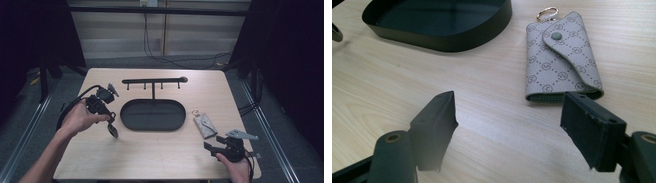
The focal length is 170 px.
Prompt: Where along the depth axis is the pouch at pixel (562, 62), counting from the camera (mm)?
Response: 154 mm

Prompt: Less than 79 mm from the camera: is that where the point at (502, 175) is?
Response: no

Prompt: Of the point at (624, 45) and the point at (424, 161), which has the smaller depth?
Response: the point at (424, 161)

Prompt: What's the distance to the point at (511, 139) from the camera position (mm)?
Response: 149 mm

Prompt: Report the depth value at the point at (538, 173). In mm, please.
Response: 130 mm

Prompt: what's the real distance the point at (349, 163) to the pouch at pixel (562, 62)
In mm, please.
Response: 237 mm

